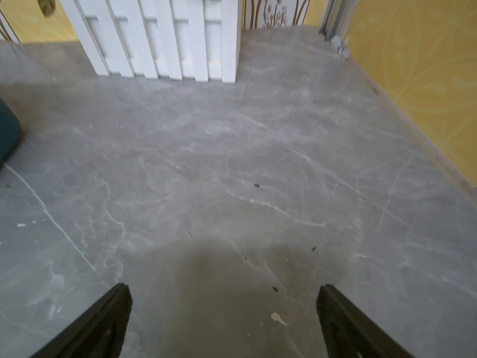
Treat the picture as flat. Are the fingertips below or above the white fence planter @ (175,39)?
below

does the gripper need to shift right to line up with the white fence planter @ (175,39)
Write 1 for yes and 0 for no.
0

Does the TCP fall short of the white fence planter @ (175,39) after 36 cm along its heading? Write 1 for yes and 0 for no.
0

